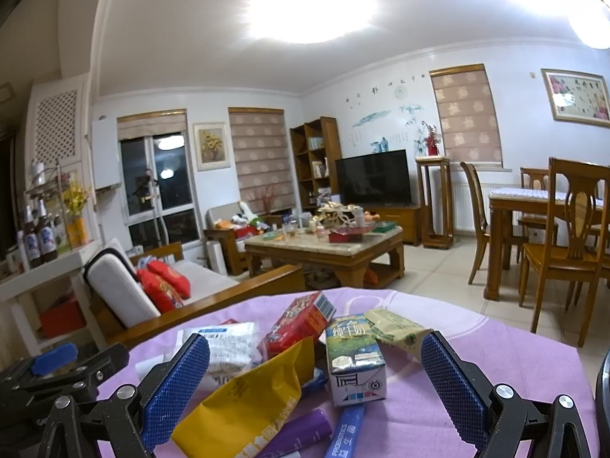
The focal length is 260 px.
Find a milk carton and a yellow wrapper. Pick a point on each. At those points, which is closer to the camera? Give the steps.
Milk carton: at (355, 364), depth: about 20.2 cm
Yellow wrapper: at (247, 410), depth: about 17.7 cm
Comparison: 17.7 < 20.2
Answer: yellow wrapper
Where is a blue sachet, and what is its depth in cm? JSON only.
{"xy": [340, 453], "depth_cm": 16.2}
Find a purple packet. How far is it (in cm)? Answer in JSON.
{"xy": [298, 436], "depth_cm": 17.5}
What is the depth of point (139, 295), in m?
0.83
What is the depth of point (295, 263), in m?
2.18
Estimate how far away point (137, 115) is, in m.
2.66
